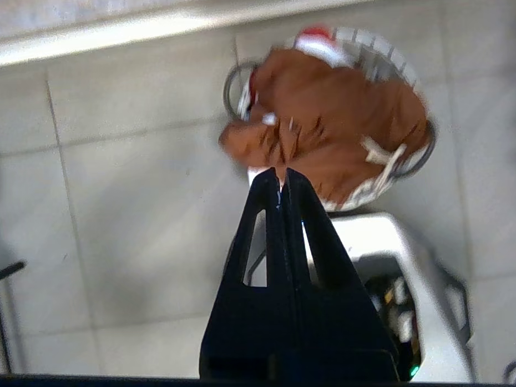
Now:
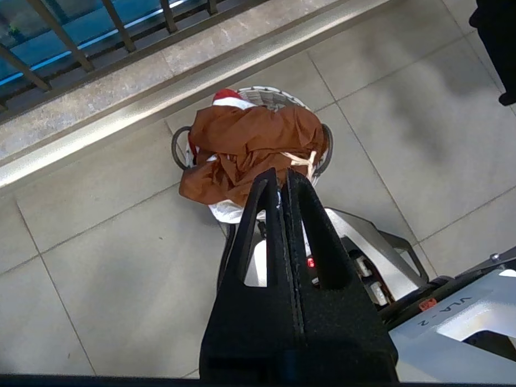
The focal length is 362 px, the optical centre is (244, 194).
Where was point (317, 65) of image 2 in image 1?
[446, 23]
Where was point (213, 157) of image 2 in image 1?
[271, 118]
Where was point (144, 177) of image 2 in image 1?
[189, 98]
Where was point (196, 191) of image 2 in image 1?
[237, 148]
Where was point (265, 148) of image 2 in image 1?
[342, 129]
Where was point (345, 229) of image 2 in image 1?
[398, 249]
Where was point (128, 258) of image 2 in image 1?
[147, 182]
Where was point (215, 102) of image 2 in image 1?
[299, 43]
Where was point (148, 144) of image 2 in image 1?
[205, 60]
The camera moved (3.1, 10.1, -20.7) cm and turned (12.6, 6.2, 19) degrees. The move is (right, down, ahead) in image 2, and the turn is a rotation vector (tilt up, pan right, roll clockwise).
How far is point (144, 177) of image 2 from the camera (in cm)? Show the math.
Match in image 1: (189, 98)
Lens distortion: small
Without the rotation = (189, 98) rotated by (-12.6, -6.2, -19) degrees = (135, 206)
Parallax in y = 206 - 177 = 29 px
Pixels from centre = 206 - 194 = 12 px
Depth = (focal length × move down - pixels from centre × move ahead) / parallax = (362 × 10.1 - 12 × (-20.7)) / 29 = (3656.2 - (-248.4)) / 29 = 3904.6 / 29 = 134.6 cm
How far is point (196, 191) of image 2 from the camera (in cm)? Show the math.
Match in image 1: (237, 148)
Lens distortion: small
Without the rotation = (237, 148) rotated by (-12.6, -6.2, -19) degrees = (197, 238)
Parallax in y = 238 - 191 = 47 px
Pixels from centre = 238 - 194 = 44 px
Depth = (focal length × move down - pixels from centre × move ahead) / parallax = (362 × 10.1 - 44 × (-20.7)) / 47 = (3656.2 - (-910.8)) / 47 = 4567 / 47 = 97.2 cm
